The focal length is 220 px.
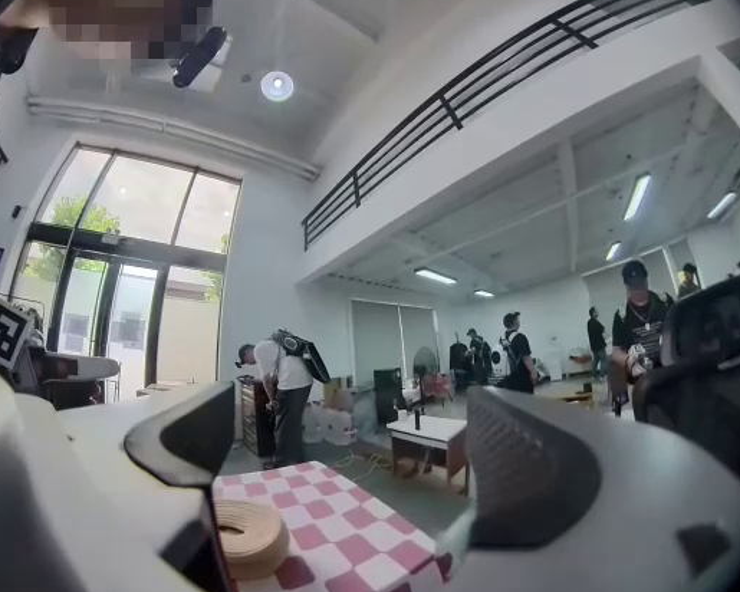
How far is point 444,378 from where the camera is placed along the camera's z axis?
4851 millimetres

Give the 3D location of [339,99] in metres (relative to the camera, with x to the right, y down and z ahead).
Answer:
(-0.477, -3.704, 3.157)

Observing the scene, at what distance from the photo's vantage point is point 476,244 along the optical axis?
3.180 metres

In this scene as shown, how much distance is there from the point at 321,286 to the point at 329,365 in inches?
56.43

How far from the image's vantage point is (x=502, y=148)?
1.237 m

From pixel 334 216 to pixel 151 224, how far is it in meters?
2.986

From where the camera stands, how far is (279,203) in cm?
368.0

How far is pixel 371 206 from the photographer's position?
2.221 meters

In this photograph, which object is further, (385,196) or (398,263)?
(398,263)

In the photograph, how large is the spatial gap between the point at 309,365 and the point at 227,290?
1868mm

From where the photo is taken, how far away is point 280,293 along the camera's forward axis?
335.3 cm

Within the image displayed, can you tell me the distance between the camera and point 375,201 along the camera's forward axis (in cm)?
217.4

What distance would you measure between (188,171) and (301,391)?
421.5cm

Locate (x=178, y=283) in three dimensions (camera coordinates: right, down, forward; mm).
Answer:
(-2824, -146, 2497)

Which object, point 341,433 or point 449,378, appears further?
point 449,378

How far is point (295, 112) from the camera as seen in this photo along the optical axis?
3.426m

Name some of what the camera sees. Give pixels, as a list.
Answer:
- box [255, 535]
- table [349, 538]

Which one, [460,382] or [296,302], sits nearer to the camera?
[296,302]
